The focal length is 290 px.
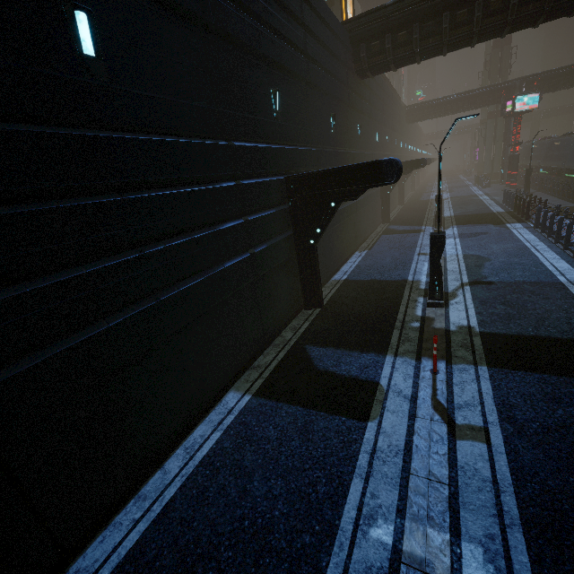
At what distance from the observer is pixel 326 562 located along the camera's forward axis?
12.4 feet

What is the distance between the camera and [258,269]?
8406 mm

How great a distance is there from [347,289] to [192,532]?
389 inches

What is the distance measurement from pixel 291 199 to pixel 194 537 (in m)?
8.80

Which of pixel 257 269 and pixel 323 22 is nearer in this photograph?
pixel 257 269

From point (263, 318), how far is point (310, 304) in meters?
2.69

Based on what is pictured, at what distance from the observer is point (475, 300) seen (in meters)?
9.86

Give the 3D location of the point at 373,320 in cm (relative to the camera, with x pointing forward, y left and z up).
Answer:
(962, -290, -113)

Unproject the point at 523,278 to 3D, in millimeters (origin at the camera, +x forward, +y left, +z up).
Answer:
(10859, -8942, 322)

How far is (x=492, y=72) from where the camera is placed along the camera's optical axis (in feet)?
139

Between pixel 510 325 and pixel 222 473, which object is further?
pixel 510 325

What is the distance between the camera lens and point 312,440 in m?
5.57

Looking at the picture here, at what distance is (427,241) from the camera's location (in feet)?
58.8

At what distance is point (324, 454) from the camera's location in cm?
526

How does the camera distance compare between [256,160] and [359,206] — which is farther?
[359,206]

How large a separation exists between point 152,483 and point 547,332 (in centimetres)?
992

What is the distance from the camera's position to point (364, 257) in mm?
16703

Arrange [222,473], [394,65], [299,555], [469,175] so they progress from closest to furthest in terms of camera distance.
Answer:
[299,555] < [222,473] < [394,65] < [469,175]

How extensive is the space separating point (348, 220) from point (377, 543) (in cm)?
1551

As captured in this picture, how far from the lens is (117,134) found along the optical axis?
468 centimetres

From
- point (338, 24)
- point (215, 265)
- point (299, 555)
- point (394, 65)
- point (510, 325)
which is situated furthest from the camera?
point (394, 65)

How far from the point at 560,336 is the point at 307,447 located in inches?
279

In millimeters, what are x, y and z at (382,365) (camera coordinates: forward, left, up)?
(7363, -2451, -2013)
